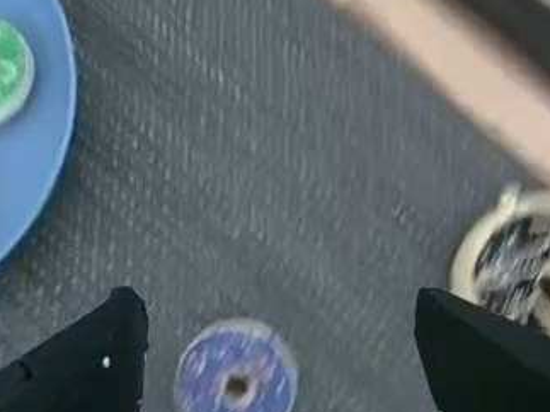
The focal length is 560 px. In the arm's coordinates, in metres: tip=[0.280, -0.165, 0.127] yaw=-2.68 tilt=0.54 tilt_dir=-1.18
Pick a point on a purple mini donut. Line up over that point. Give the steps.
Purple mini donut: pixel (235, 385)
Spot straight below the gripper: (243, 316)
Error right in the picture ~ -0.004 m
Error up in the picture ~ -0.028 m
Picture right, in the arm's axes = (cos(yaw), sin(yaw)) = (cos(-2.68), sin(-2.68)) = (-0.895, -0.445)
Picture up, in the arm's axes = (-sin(yaw), cos(yaw)) = (0.445, -0.895)
Move = error right * picture right + error up * picture up = -0.004 * (-0.895, -0.445) + (-0.028) * (0.445, -0.895) = (-0.009, 0.027) m
Goal = tip + move = (0.280, -0.165) + (-0.009, 0.027) = (0.271, -0.138) m
Distance to move = sqrt((-0.009)**2 + 0.027**2) = 0.028 m
Lined up to begin with (within 0.02 m)? 0.028 >= 0.02, so no
